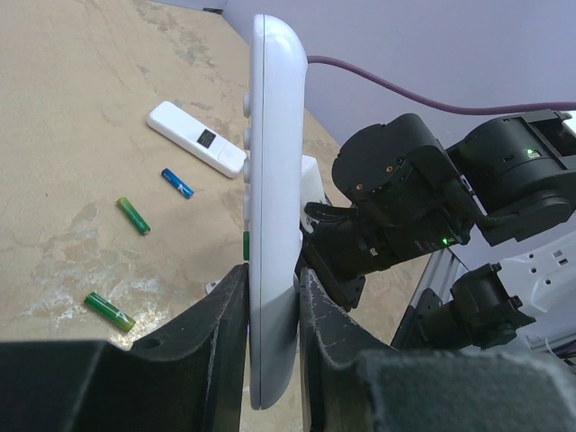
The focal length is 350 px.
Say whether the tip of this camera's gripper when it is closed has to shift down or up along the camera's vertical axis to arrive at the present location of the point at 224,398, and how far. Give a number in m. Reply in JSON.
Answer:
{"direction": "down", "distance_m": 0.022}

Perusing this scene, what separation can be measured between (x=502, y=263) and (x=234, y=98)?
479 millimetres

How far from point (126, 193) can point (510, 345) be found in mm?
718

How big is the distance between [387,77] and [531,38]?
24.1cm

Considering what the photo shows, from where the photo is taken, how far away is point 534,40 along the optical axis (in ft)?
1.864

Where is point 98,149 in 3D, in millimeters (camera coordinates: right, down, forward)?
(-211, -74, 375)

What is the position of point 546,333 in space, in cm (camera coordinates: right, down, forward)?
(50.8, 23.0, 69.7)

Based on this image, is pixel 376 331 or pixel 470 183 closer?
pixel 470 183

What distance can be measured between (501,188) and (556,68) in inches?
19.36

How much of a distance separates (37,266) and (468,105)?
0.690 meters

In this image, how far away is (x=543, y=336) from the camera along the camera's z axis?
0.701 m

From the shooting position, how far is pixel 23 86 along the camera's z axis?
36.5 cm

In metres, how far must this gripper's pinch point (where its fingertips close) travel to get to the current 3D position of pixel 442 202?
0.154

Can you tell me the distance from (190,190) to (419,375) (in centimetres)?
40.2

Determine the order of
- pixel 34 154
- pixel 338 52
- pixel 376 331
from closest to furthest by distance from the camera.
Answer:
1. pixel 34 154
2. pixel 376 331
3. pixel 338 52

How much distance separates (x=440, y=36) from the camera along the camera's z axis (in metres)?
0.633

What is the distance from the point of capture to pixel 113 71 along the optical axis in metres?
0.463

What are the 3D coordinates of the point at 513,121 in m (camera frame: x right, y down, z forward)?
(0.161, -0.072, 0.255)

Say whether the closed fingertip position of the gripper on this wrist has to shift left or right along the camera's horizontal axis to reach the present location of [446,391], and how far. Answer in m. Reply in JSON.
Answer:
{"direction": "right", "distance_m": 0.022}

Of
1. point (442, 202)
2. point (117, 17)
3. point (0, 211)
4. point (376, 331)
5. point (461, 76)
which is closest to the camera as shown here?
point (442, 202)

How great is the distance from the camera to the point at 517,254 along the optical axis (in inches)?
27.33

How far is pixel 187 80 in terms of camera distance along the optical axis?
55.5 cm

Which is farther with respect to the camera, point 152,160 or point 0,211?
point 152,160

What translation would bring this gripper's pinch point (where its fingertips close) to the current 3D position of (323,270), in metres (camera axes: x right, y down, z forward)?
(0.034, 0.020, 0.158)

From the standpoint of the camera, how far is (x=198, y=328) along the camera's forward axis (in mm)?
85

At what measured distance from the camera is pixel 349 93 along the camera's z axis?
746mm

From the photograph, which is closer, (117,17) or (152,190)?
(152,190)
